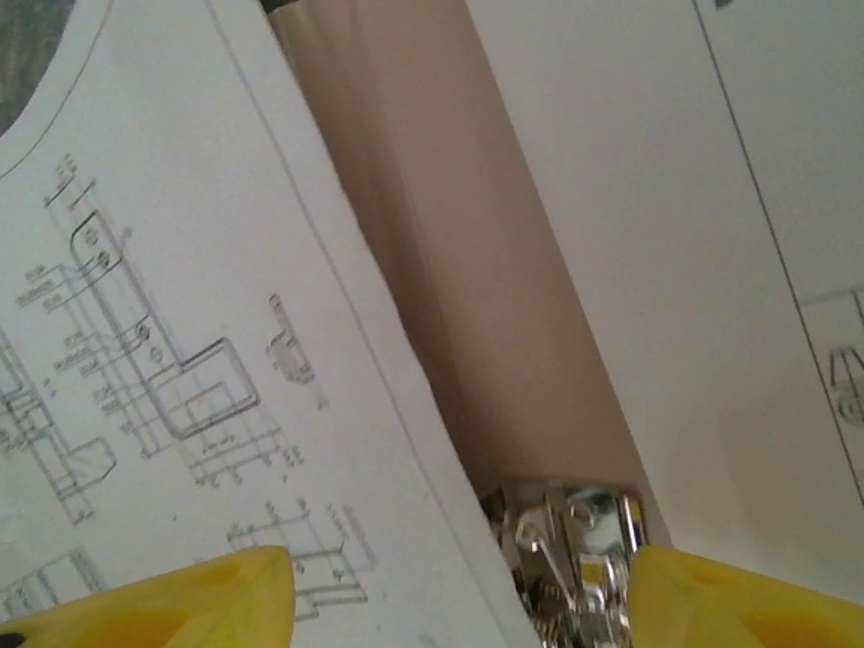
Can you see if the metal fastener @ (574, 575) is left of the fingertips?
Nope.

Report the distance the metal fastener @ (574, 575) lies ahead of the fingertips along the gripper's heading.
0.9 inches.

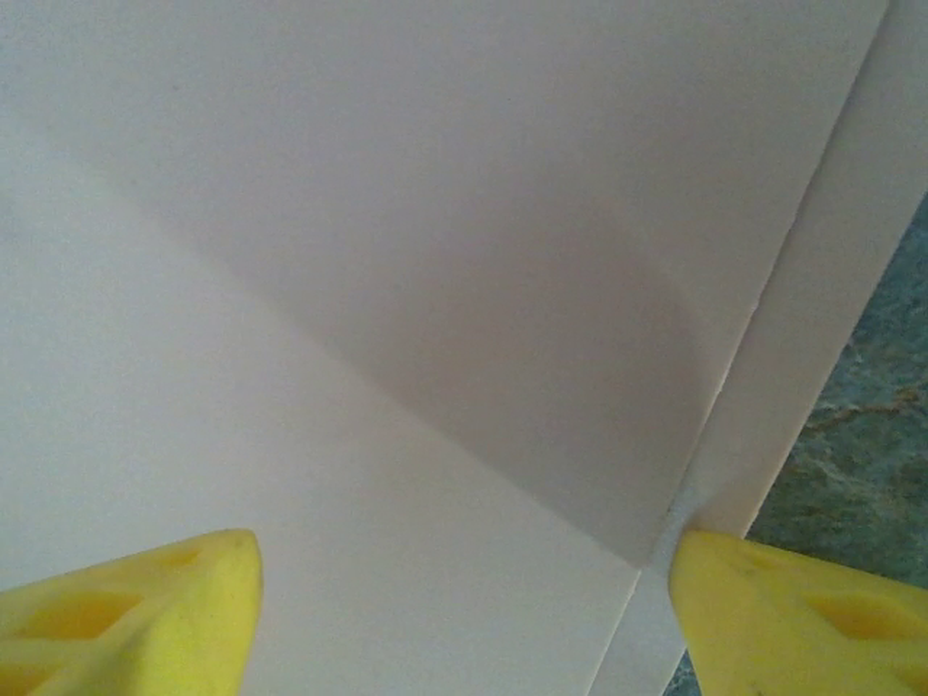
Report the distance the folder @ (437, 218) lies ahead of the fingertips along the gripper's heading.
0.8 inches.

